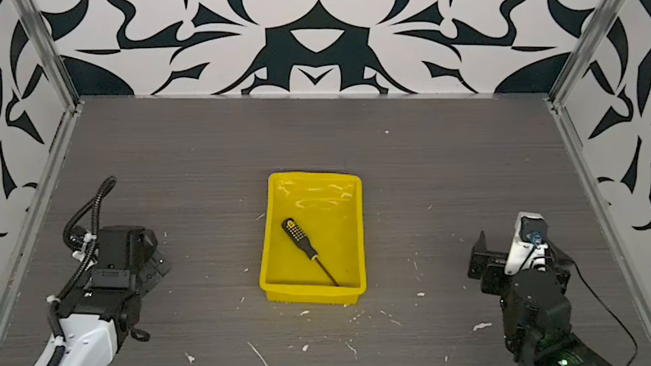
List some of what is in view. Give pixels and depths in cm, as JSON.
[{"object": "yellow plastic bin", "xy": [313, 251], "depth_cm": 95.9}]
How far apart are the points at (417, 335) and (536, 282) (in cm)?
29.8
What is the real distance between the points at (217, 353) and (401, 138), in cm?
62.1
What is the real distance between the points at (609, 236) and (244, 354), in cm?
75.9
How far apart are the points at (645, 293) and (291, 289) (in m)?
0.684
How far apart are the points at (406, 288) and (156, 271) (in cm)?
43.9
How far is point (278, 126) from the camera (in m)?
1.241
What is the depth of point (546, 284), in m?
0.635
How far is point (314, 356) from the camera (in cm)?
85.7
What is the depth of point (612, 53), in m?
1.083
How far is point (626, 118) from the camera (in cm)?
103.0
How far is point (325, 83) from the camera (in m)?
1.253
